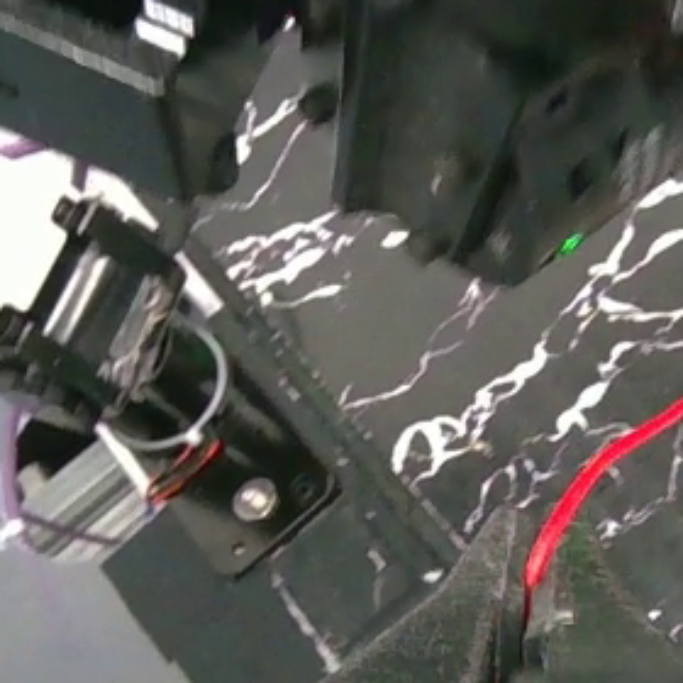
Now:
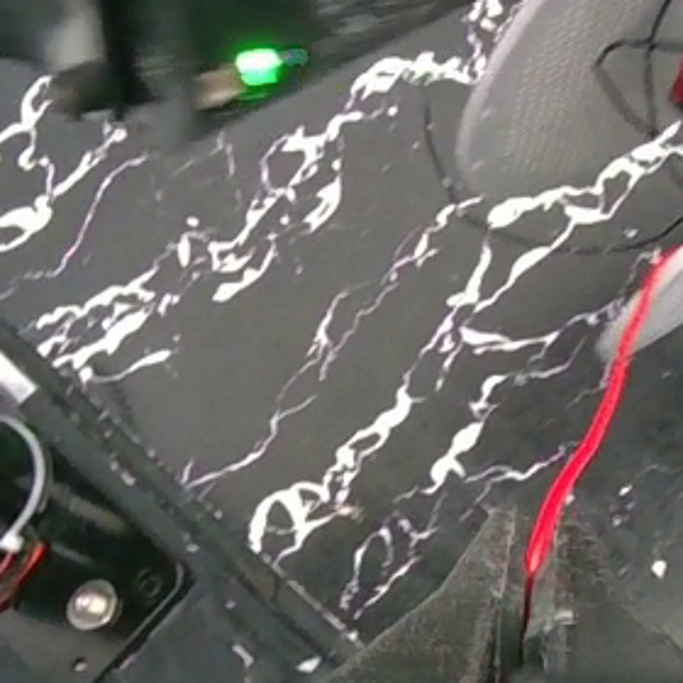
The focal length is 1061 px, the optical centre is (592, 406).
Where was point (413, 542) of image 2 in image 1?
[534, 481]
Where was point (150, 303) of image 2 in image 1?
[326, 242]
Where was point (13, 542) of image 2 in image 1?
[194, 437]
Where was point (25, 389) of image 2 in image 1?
[214, 305]
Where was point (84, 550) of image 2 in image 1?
[248, 452]
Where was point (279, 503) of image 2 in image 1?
[420, 432]
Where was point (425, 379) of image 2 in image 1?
[561, 338]
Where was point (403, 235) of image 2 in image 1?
hidden
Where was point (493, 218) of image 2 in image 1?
[639, 198]
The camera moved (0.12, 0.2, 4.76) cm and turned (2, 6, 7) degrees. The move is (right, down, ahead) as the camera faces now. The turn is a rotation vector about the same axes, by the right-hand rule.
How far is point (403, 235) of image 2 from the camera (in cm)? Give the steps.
Match in image 1: hidden, so can't triangulate
Depth by eye ≈ 48.4 cm
